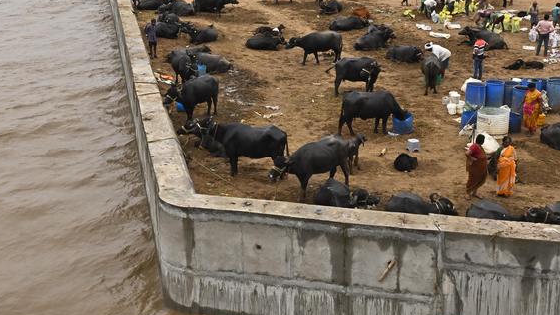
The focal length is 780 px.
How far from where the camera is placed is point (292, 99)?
1643cm

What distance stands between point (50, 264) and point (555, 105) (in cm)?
993

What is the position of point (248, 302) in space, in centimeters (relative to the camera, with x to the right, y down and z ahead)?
(-41, 183, 1011)

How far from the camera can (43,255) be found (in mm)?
11801

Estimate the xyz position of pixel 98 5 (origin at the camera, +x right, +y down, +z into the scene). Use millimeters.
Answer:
(-7395, -6180, 31020)

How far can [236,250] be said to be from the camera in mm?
9826

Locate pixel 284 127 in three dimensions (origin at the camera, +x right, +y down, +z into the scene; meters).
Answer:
(0.09, -0.58, 14.72)

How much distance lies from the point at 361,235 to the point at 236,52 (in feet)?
38.0

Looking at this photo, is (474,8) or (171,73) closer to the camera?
(171,73)

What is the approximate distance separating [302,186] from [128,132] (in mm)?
6414

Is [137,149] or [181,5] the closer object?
[137,149]

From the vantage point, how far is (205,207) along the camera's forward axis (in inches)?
379

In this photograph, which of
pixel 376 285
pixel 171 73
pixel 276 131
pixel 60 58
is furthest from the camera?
pixel 60 58

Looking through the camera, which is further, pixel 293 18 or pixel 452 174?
pixel 293 18

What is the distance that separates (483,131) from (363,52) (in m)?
6.57

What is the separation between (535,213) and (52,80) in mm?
14031

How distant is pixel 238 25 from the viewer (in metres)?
23.5

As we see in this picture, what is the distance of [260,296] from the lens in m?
10.0

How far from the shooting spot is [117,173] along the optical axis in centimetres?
1470

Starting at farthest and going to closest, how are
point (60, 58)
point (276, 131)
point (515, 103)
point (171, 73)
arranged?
point (60, 58) → point (171, 73) → point (515, 103) → point (276, 131)

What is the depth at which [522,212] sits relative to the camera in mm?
11251

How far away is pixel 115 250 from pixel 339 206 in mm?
3704

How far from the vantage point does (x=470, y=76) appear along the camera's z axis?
17.9 meters
